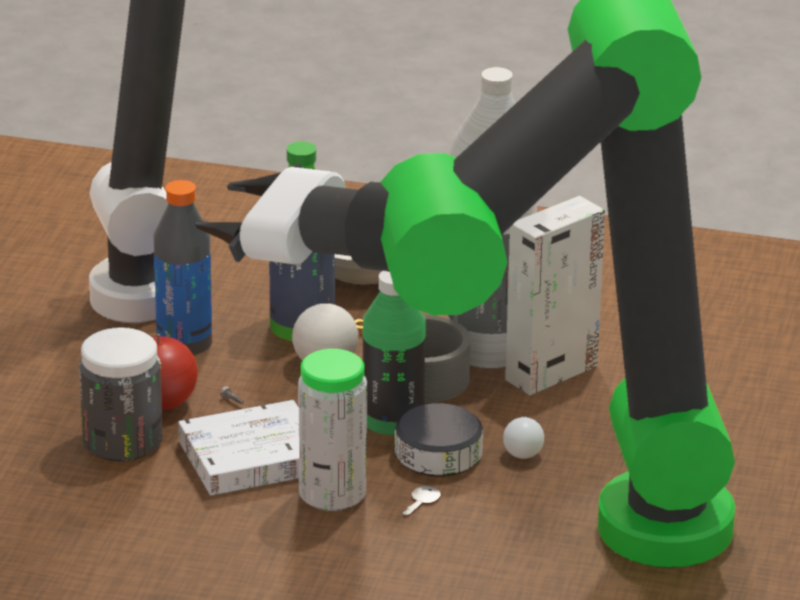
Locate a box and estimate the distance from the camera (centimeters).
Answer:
[244, 447], 330.0 centimeters

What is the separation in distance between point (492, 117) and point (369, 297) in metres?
0.322

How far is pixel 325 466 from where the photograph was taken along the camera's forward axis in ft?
10.556

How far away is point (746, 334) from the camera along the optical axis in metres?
3.540

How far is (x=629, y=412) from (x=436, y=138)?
8.307 ft

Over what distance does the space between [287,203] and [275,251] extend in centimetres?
4.5

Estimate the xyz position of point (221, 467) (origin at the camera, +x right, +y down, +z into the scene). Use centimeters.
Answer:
(-17.1, 16.0, 326.9)

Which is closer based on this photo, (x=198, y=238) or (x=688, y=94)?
(x=688, y=94)

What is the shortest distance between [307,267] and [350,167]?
2.090 metres

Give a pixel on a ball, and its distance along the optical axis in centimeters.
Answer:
(523, 438), 330.7 centimeters

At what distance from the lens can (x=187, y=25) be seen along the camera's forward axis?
6006 mm

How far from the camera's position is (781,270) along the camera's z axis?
143.96 inches

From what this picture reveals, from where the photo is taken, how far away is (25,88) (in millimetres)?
5789

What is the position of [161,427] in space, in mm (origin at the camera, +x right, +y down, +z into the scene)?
(-232, 124, 3335)

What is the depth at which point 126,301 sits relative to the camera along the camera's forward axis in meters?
3.529

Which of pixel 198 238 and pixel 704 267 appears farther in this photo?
pixel 704 267

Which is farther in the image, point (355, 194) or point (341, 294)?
point (341, 294)

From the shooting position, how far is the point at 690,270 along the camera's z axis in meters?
3.056

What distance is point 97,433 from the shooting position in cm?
330.4
